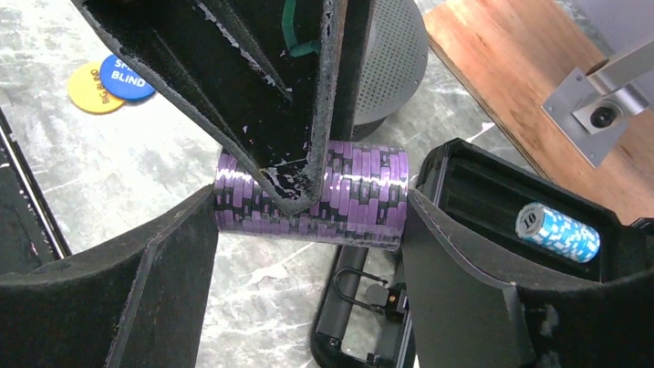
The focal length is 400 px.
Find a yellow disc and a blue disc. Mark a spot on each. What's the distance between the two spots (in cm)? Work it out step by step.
Yellow disc: pixel (95, 100), depth: about 33.7 cm
Blue disc: pixel (124, 84), depth: about 34.4 cm
Offset in the image plane: about 2.7 cm
Depth offset = 34.4 - 33.7 = 0.7 cm
Distance = sqrt(offset in the image plane^2 + depth offset^2) = sqrt(2.7^2 + 0.7^2) = 2.8 cm
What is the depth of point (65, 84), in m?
0.337
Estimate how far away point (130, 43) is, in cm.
9.5
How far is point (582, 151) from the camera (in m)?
0.470
